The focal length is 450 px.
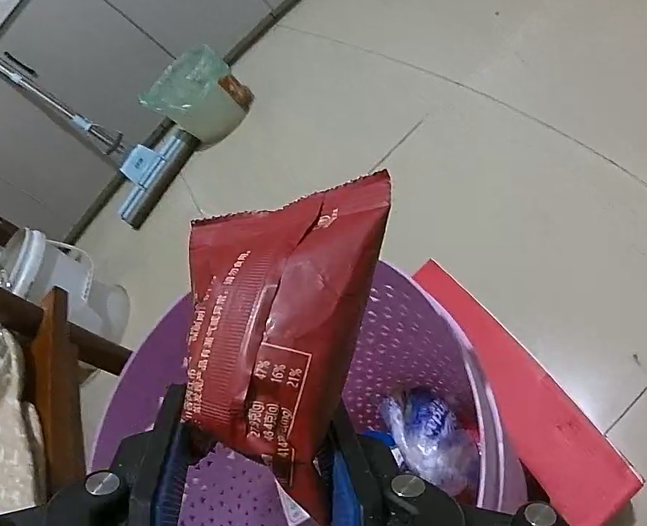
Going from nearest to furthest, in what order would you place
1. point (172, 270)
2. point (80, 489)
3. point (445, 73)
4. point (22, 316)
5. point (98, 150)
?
point (80, 489) → point (22, 316) → point (445, 73) → point (172, 270) → point (98, 150)

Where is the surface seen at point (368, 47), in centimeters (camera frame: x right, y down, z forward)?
(13.3, -55.7, 107.5)

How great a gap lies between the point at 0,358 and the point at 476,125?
2.630 feet

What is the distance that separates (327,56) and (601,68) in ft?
2.43

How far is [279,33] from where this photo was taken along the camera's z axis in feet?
4.66

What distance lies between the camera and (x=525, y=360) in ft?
1.17

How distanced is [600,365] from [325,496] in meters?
0.52

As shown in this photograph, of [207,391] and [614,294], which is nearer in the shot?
[207,391]

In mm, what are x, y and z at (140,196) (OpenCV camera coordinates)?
(-537, -202, 1248)

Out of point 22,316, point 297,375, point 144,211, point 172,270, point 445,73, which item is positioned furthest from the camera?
point 144,211

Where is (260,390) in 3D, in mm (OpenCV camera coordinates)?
(-13, 27, 92)

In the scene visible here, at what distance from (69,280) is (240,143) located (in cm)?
57.6

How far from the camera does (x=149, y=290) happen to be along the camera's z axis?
1088 mm

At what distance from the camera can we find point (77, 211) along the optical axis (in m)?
1.50

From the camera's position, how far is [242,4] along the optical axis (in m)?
1.38

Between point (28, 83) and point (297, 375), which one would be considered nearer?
point (297, 375)

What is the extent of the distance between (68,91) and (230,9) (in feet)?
2.05

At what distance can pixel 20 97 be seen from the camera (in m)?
1.16

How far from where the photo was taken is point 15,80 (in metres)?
1.08

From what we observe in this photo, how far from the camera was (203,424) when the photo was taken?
0.310 feet

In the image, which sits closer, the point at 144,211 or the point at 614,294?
the point at 614,294

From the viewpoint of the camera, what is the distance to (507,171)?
0.68 metres

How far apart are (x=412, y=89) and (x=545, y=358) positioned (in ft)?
2.05
